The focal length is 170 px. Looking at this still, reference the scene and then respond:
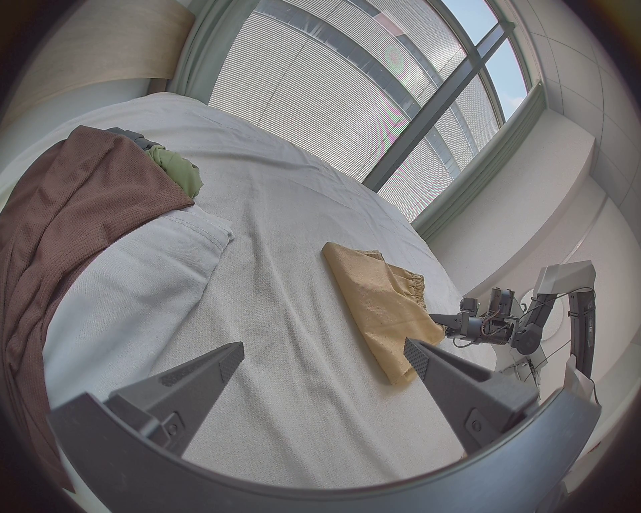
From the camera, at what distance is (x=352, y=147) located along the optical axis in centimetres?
115.9

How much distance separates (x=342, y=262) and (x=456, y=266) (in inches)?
74.21

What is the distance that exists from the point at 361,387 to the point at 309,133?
1.31 m

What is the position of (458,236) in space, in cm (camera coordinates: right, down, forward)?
(150.4, -22.9, 157.2)

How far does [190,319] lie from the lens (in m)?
0.14

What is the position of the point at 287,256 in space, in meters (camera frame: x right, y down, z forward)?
(-0.051, -0.001, 0.273)

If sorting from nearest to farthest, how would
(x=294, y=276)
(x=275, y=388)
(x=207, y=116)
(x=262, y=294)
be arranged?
1. (x=275, y=388)
2. (x=262, y=294)
3. (x=294, y=276)
4. (x=207, y=116)

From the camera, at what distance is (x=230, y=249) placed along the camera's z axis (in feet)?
0.72

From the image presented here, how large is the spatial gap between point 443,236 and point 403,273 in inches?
70.58

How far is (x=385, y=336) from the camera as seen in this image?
23.6 cm

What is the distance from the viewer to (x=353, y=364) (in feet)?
0.69

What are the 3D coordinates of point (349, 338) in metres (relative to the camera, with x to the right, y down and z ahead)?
(0.043, 0.118, 0.237)

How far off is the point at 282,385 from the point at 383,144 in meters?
1.56

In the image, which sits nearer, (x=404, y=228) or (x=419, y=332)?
(x=419, y=332)

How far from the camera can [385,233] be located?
0.67 m

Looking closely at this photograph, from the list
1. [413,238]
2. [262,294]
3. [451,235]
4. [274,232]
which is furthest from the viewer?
[451,235]

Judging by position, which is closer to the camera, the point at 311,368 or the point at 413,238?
the point at 311,368

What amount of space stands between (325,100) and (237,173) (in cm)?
100.0

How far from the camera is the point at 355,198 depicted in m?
0.77

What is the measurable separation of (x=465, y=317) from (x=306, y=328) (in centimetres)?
34.7

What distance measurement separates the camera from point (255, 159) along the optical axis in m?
0.44

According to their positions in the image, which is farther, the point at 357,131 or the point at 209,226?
the point at 357,131

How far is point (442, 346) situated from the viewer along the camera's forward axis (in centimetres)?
35.2
